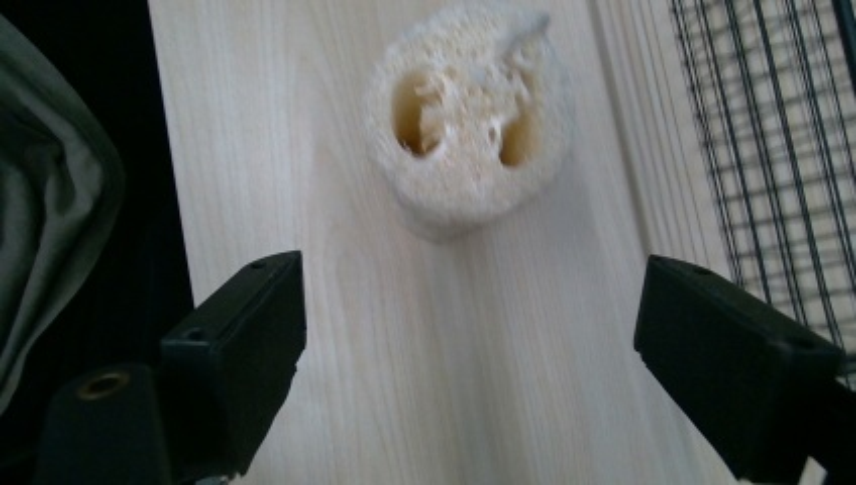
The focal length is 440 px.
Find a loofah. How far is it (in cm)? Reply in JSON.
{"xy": [471, 110], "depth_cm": 12.5}
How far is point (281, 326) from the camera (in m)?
0.086
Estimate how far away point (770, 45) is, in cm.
20.6
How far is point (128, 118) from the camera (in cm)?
30.7
